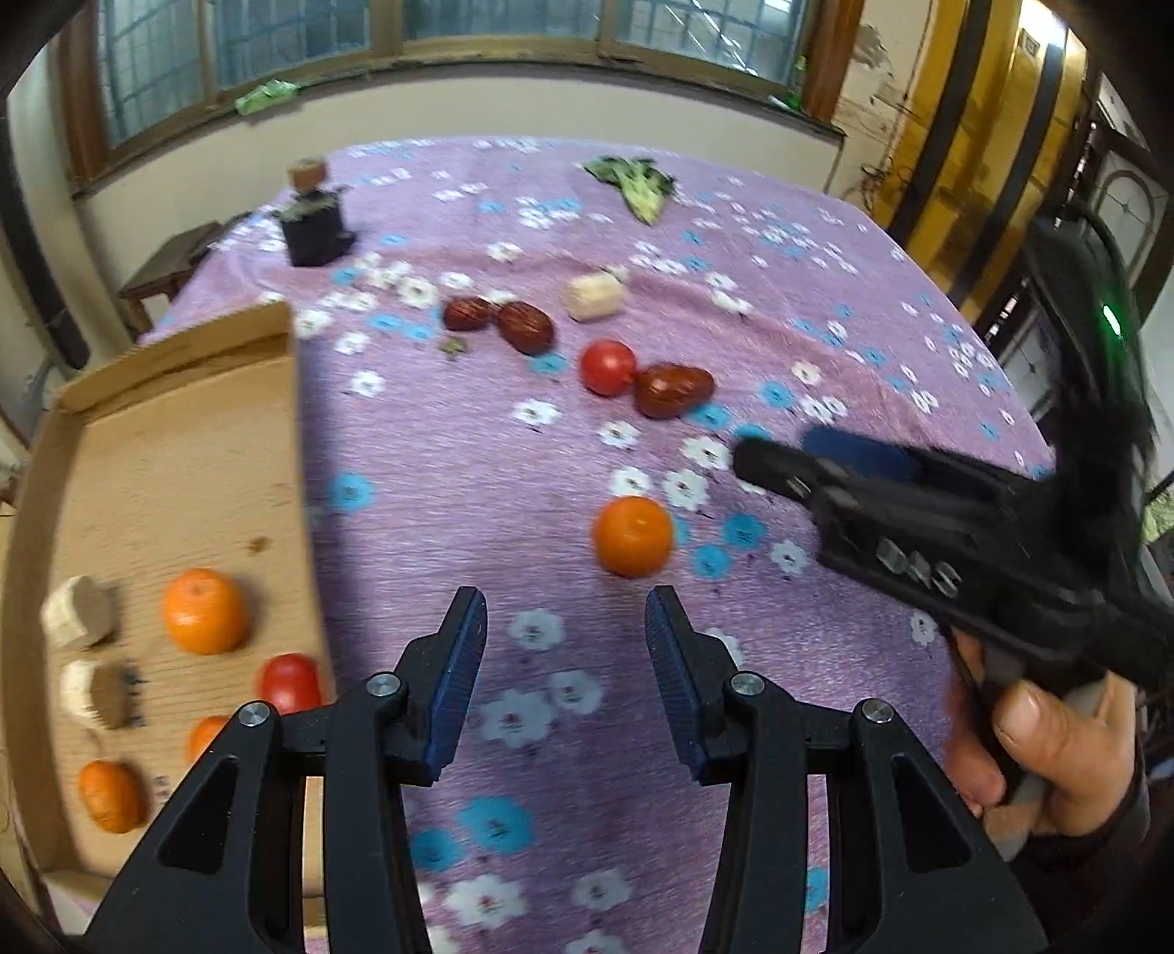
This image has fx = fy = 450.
Prompt: Assuming x increases rightward, does the tomato at (290, 683) have a larger x-coordinate than the image's centre pixel? Format: JSON
Response: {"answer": "no"}

Prompt: To bring the cardboard tray at (184, 470) to the middle of the view, should the image content be dragged left or right? Format: JSON
Response: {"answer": "right"}

Prompt: To wedge a folded napkin into the gap between the tomato at (290, 683) and the loose orange at (633, 536), which side of the tomato at (290, 683) should it go against, from the camera's view: right or left? Format: JSON
Response: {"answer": "right"}

Prompt: With y growing downward, would a filter keeping objects whose y is greater than the y of the big red date at (673, 390) keep the loose orange at (633, 536)? Format: JSON
Response: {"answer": "yes"}

